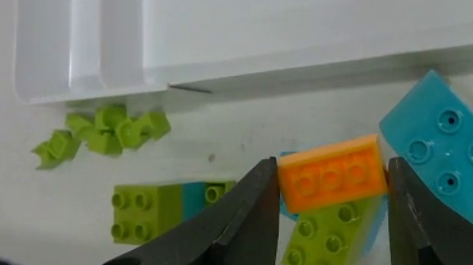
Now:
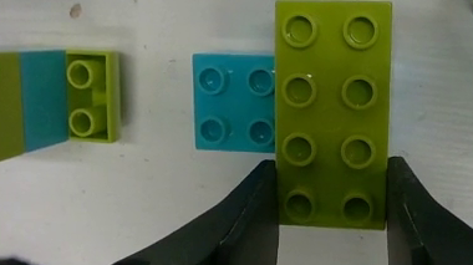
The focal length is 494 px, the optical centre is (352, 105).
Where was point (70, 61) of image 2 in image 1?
[207, 187]
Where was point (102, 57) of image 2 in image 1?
[224, 184]
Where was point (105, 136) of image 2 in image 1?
hidden
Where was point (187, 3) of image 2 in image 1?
[271, 150]
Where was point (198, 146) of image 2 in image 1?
hidden
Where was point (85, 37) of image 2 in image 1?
[216, 173]
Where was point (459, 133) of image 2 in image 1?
hidden
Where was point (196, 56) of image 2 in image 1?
hidden
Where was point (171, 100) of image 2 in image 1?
hidden
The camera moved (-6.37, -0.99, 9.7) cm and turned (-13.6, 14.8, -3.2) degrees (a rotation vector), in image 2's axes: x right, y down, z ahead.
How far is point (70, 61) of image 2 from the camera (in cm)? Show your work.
In image 1: (207, 187)
Lens distortion: small
Corrected for the turn = (207, 187) rotated by (13.6, -14.8, 3.2) degrees = (54, 58)
Shift in x = 54 - 70 = -16 px
Pixels from centre = 54 - 352 = -298 px
Depth = (focal length × move right - pixels from centre × move ahead) / shift = (494 × (-6.37) - (-298) × 9.7) / (-16) = (-3146.78 - (-2890.6)) / (-16) = -256.18 / (-16) = 16.0 cm
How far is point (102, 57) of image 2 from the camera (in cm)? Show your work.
In image 1: (224, 184)
Lens distortion: small
Corrected for the turn = (224, 184) rotated by (13.6, -14.8, 3.2) degrees = (74, 56)
Shift in x = 74 - 102 = -28 px
Pixels from centre = 74 - 352 = -278 px
Depth = (focal length × move right - pixels from centre × move ahead) / shift = (494 × (-6.37) - (-278) × 9.7) / (-28) = (-3146.78 - (-2696.6)) / (-28) = -450.18 / (-28) = 16.1 cm
